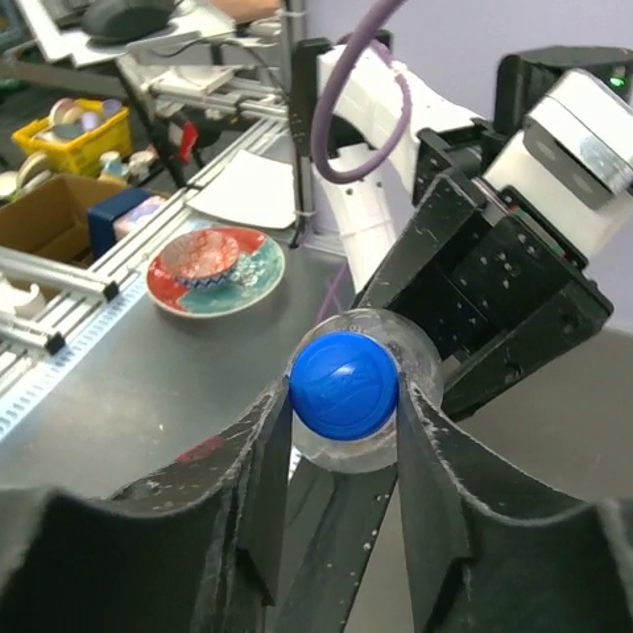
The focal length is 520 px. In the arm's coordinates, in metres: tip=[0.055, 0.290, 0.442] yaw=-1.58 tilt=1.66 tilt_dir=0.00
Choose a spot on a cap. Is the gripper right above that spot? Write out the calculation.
Cap: at (343, 383)
Where the gripper would land: below the image
Error right in the image ≈ 0.000 m
Error up in the image ≈ -0.007 m (measured parallel to the ground, though from here the point appears above the landing spot)
Image right, in the arm's axes = (cos(yaw), sin(yaw)) = (cos(-1.58), sin(-1.58)) = (-0.009, -1.000)
Image up, in the arm's axes = (-sin(yaw), cos(yaw)) = (1.000, -0.009)
Move = error right × image right + error up × image up = 0.000 × (-0.009, -1.000) + (-0.007) × (1.000, -0.009) = (-0.007, 0.000) m
Target = tip + move = (0.055, 0.290) + (-0.007, 0.000) = (0.048, 0.290) m
Distance to move = √((-0.007)² + 0.000²) = 0.007 m
Lined up (within 0.02 m)? 0.007 < 0.02, so yes
